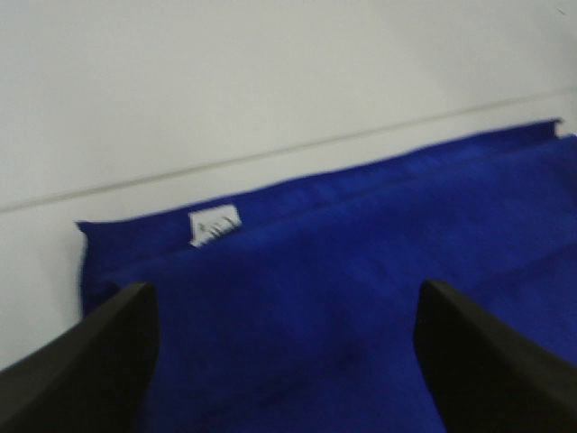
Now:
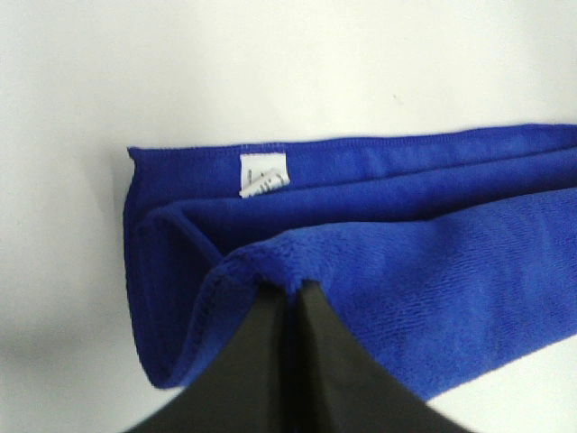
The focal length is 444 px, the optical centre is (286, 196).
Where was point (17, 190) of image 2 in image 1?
out of view
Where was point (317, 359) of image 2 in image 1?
on the gripper
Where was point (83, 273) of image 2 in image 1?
out of view
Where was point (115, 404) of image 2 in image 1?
out of view
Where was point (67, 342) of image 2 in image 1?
out of view
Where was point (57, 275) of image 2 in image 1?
out of view
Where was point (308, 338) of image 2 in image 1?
on the gripper
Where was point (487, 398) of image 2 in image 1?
out of view
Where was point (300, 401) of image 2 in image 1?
on the gripper
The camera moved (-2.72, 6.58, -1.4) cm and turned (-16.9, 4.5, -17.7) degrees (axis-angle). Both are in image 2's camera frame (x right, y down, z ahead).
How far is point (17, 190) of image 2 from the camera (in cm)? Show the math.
Same point in image 1: out of view, so can't triangulate
Estimated depth ≈ 18.6 cm
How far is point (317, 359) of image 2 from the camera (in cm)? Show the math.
Same point in image 1: it moves with the camera, so can't triangulate
Estimated depth ≈ 8.0 cm
